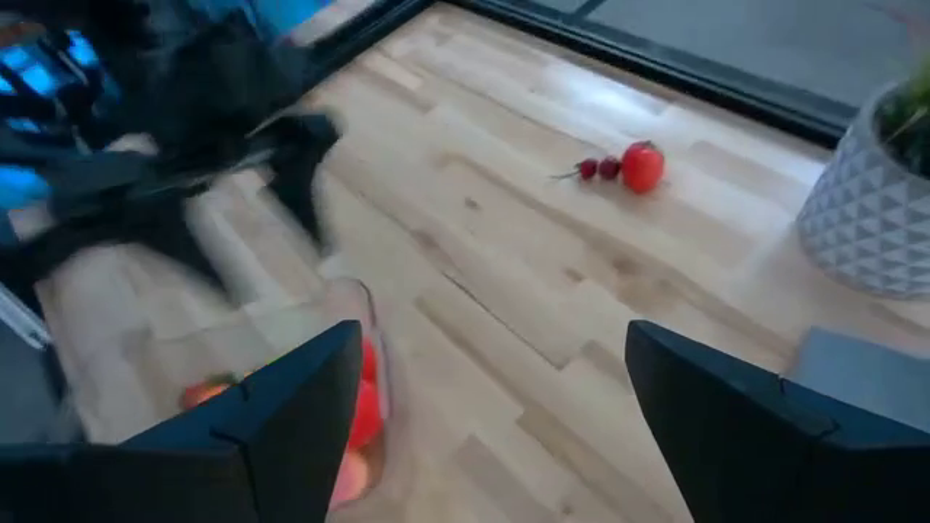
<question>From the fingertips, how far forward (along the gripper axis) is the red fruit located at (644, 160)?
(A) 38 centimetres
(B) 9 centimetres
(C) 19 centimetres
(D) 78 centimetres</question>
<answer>A</answer>
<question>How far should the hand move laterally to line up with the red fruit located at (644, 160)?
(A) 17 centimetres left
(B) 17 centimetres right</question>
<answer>B</answer>
